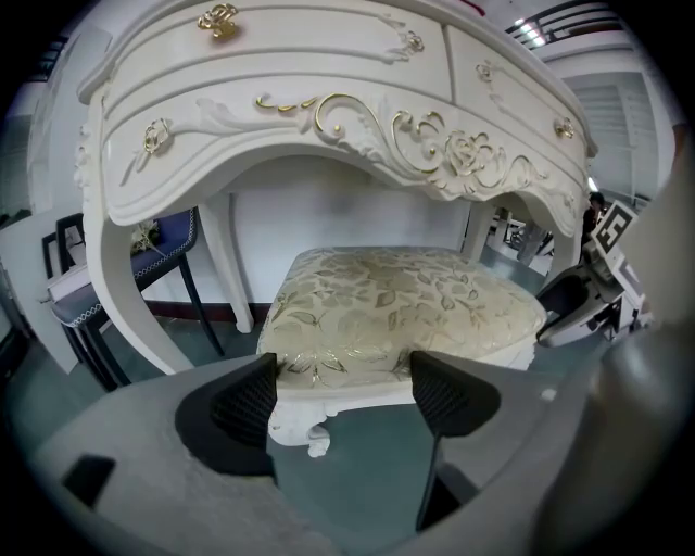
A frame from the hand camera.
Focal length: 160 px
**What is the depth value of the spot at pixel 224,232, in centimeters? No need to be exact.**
Approx. 44 centimeters

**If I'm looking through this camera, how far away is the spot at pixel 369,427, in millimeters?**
Approx. 383 millimeters

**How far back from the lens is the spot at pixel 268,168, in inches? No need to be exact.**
Approx. 16 inches

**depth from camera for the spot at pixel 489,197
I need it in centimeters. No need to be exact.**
Approx. 13 centimeters

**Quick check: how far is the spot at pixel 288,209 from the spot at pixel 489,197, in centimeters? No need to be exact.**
Approx. 52 centimeters

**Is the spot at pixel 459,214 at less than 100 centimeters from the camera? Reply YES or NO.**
YES

